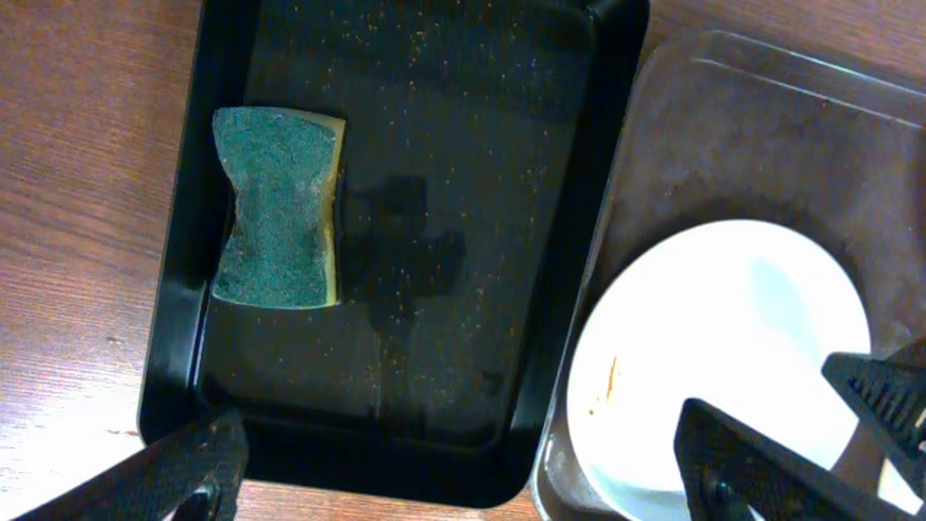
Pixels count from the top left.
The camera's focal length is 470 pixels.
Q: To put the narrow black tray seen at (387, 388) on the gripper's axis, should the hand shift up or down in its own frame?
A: Down
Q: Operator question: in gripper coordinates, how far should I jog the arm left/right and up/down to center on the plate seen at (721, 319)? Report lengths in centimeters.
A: Right 15.7 cm, down 8.4 cm
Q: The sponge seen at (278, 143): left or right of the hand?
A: Left
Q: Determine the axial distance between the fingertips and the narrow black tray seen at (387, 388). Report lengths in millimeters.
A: 133 mm
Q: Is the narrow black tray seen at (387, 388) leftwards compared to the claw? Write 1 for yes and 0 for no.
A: 1
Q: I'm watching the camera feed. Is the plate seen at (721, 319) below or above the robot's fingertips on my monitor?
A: Above
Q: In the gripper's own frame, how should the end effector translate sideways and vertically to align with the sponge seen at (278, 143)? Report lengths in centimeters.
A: Left 8.1 cm, up 2.8 cm
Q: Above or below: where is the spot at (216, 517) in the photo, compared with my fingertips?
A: Below
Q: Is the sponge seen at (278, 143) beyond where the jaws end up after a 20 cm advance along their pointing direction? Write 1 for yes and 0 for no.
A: 0
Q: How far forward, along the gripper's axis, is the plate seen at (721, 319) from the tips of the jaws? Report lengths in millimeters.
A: 170 mm
